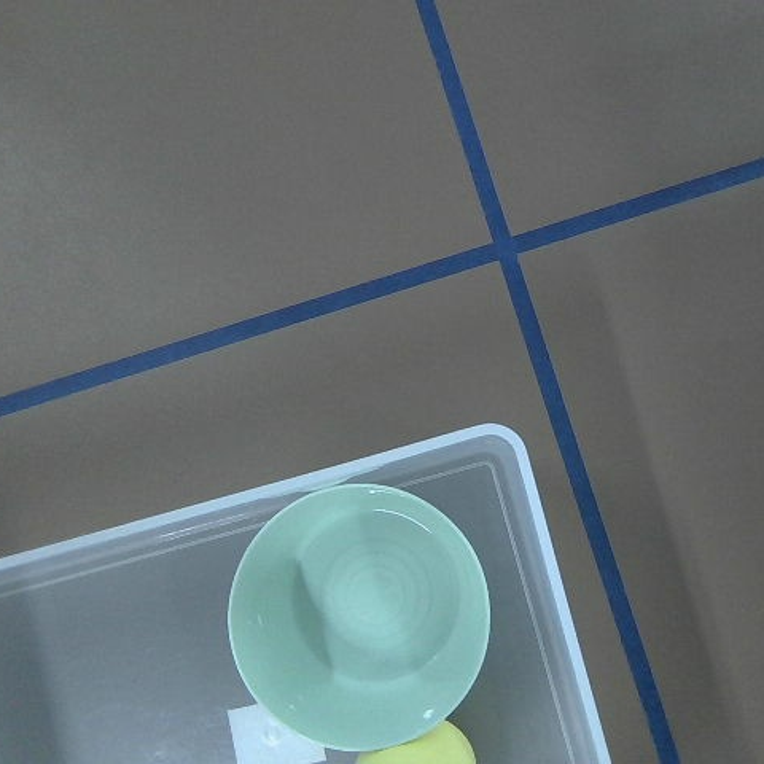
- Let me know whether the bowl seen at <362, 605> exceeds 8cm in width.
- Yes.
